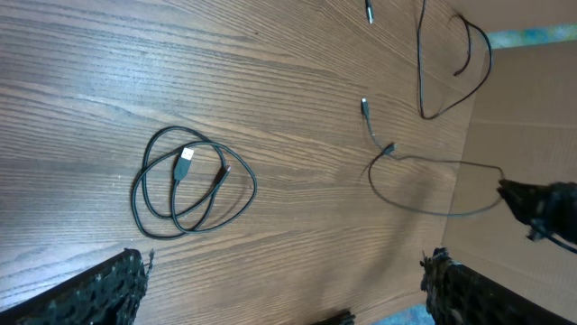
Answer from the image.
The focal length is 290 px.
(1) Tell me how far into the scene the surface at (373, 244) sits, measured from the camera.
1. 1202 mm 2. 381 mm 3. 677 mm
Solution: 3.
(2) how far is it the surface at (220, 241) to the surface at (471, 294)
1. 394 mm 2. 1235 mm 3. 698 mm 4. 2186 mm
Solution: 1.
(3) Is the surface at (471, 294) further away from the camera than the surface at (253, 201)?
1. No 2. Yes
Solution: 1.
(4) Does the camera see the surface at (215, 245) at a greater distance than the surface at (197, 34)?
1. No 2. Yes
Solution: 2.
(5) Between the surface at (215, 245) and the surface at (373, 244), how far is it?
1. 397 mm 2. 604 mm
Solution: 1.
